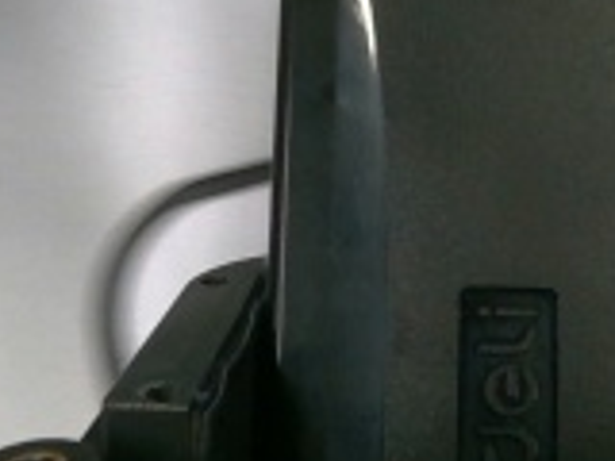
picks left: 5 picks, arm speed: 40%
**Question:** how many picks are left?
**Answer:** There are 5 picks left.

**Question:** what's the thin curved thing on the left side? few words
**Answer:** a dark cable

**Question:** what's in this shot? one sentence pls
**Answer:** A close-up of a large black object with a deli logo on it, next to a black part with screw holes and a blurry dark cable, against a light grey background.

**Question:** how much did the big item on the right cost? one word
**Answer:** Unknown

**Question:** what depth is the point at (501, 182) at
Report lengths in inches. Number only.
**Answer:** 3.0

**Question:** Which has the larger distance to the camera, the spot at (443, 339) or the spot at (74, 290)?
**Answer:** spot at (74, 290)

